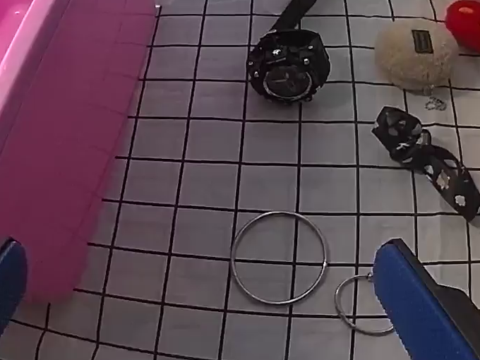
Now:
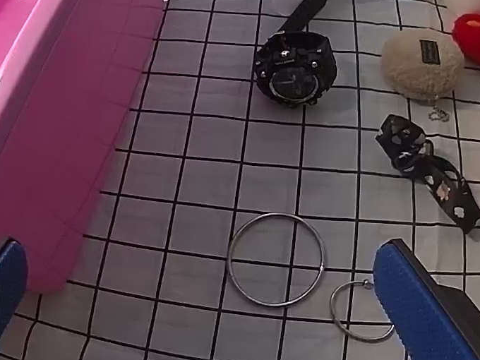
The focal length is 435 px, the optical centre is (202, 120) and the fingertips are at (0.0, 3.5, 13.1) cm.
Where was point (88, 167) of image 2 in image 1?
[89, 175]
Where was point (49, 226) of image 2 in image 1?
[52, 235]
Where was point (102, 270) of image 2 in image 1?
[107, 276]
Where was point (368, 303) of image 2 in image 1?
[372, 298]
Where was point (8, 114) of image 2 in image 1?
[2, 122]
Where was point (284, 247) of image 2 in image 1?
[287, 245]
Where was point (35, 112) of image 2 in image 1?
[32, 124]
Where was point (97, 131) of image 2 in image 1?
[95, 139]
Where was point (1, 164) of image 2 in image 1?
[2, 175]
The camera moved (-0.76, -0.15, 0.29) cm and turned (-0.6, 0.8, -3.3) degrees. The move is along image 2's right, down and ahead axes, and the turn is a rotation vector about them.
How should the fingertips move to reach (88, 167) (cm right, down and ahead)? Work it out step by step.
Same point in image 1: (89, 175)
Lens distortion: small
Corrected for the turn = (89, 175) rotated by (0.6, -0.8, 3.3) degrees = (80, 164)
Shift in x = 80 − 88 = -8 px, too small to triangulate
Depth by eye ≈ 30.6 cm
Right of the camera ≈ -8.3 cm
Down from the camera ≈ 3.4 cm
From the fingertips = (right, down, depth) − fingertips = (-8.3, 3.4, 30.6) − (0.0, 3.5, 13.1) = (-8.3, -0.1, 17.5) cm
Between the fingers? no
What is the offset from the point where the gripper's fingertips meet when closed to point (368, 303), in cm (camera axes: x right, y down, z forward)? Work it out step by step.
Same point in image 1: (372, 298)
Lens distortion: too large to triangulate
Depth by eye ≈ 28.0 cm
Right of the camera ≈ 12.1 cm
Down from the camera ≈ 13.3 cm
From the fingertips = (right, down, depth) − fingertips = (12.1, 13.3, 28.0) − (0.0, 3.5, 13.1) = (12.1, 9.8, 14.9) cm
Between the fingers? no
